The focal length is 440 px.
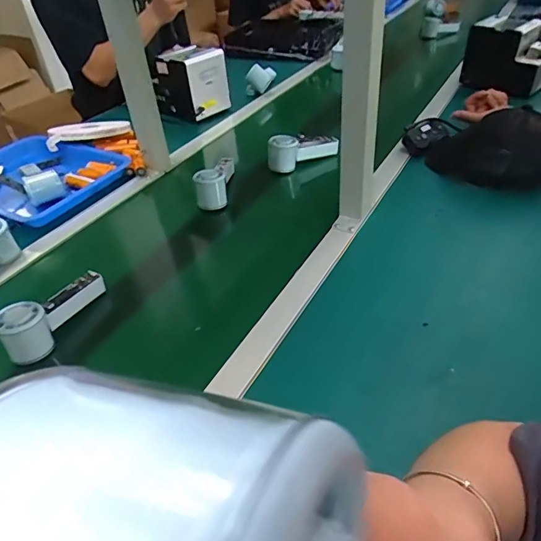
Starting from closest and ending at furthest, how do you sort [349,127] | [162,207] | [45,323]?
[45,323] < [349,127] < [162,207]

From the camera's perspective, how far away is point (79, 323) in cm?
60.5

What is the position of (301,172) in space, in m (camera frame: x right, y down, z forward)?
(0.065, -0.203, 0.913)

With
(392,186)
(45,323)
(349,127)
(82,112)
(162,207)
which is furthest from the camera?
(82,112)

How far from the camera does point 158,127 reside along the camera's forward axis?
2.826ft

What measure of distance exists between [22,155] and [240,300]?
0.606 meters

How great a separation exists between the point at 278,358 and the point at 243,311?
0.556ft

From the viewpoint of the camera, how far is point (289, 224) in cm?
99.3

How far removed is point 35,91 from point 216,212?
6.631 ft

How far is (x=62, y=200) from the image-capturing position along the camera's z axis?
0.823m

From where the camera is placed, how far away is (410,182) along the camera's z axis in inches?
30.20

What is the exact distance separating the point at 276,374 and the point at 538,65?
98.2 centimetres

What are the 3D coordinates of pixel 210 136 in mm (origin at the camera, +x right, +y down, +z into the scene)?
(-145, -323, 1060)

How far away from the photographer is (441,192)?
30.94 inches

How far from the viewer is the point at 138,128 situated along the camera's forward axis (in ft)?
2.849

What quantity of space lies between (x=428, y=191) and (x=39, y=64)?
2.410 metres

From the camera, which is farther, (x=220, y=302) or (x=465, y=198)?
(x=220, y=302)

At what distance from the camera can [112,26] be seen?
0.742 m

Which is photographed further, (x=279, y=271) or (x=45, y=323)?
(x=279, y=271)

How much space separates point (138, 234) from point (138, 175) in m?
0.194

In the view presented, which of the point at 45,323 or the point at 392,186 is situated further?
the point at 392,186

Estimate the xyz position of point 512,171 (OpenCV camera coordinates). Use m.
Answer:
(0.426, -0.175, 0.774)

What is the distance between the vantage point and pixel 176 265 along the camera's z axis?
44.15 inches
